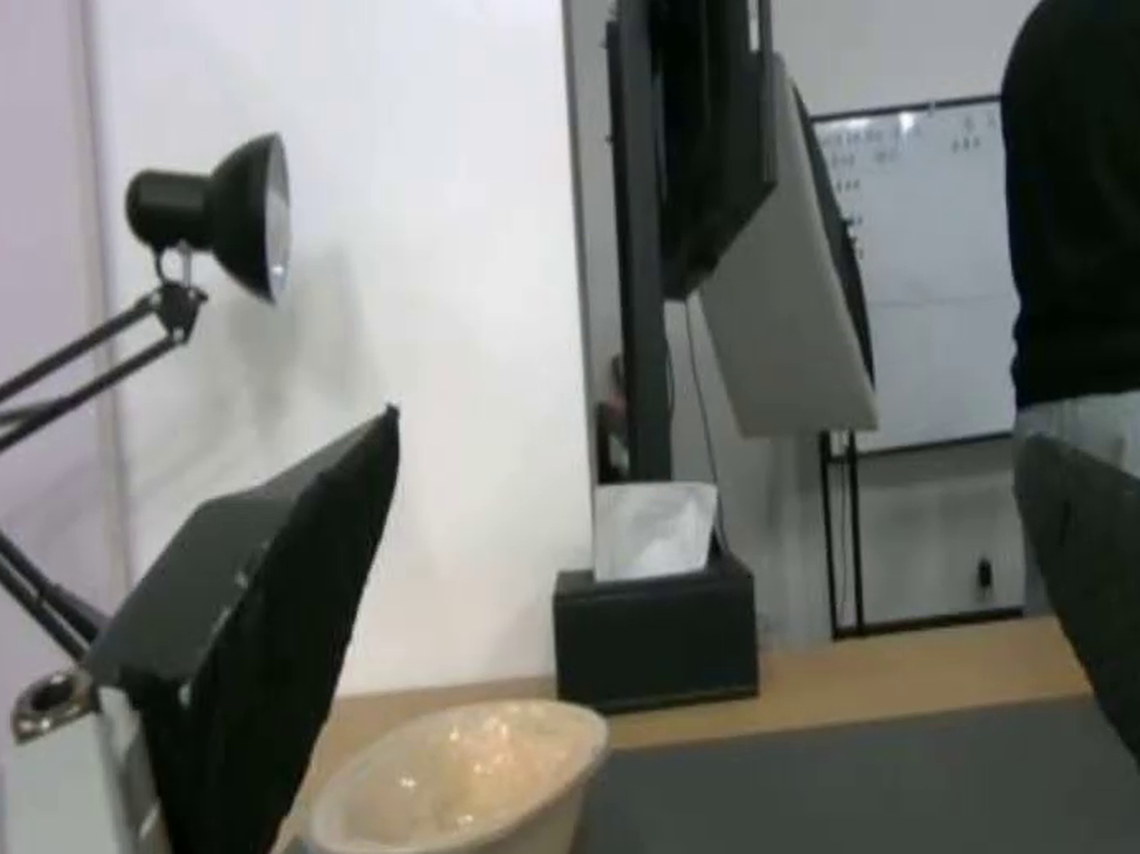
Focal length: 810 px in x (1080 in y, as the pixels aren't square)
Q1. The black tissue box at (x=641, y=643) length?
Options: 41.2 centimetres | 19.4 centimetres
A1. 19.4 centimetres

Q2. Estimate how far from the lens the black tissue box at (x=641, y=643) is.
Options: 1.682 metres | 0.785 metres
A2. 0.785 metres

